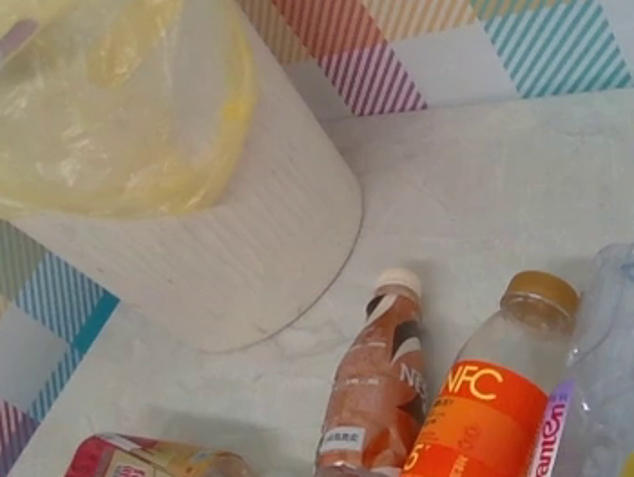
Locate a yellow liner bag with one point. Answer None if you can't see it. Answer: 100,58
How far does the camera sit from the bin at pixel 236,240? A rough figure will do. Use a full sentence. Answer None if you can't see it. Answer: The range from the camera to the bin at pixel 236,240 is 20 inches.
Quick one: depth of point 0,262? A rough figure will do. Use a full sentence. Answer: The depth of point 0,262 is 28 inches.
